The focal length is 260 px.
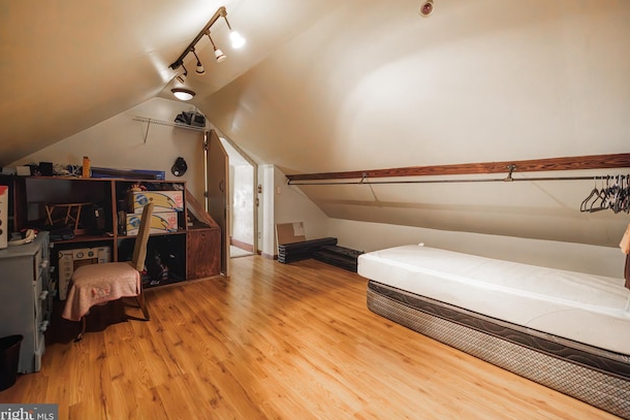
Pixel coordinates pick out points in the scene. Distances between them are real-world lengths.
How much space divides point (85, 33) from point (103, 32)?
0.24 ft

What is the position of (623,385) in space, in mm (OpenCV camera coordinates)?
(1741, 989, 1483)

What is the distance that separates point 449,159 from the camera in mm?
2578

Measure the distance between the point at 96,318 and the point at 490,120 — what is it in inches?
156

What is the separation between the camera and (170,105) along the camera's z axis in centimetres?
391

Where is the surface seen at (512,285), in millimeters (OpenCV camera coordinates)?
(1460, 554, 1935)

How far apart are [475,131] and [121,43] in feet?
8.05

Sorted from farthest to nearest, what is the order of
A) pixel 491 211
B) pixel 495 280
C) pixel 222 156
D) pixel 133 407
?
pixel 222 156
pixel 491 211
pixel 495 280
pixel 133 407

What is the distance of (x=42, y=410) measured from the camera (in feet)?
4.89

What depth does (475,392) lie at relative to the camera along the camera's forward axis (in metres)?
1.70

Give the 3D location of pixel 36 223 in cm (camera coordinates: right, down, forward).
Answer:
(-313, 15, 299)

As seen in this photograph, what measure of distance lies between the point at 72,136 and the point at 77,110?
158 centimetres

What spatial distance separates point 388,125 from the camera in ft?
8.42

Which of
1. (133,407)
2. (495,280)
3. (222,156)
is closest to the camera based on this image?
(133,407)

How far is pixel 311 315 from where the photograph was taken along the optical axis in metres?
2.71

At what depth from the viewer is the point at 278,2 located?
158 cm

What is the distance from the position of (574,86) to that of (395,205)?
2351 millimetres

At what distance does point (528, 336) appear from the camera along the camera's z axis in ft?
5.91

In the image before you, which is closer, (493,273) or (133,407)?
(133,407)

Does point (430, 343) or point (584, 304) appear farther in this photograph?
point (430, 343)

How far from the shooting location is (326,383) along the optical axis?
176 centimetres

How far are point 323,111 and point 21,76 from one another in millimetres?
2221
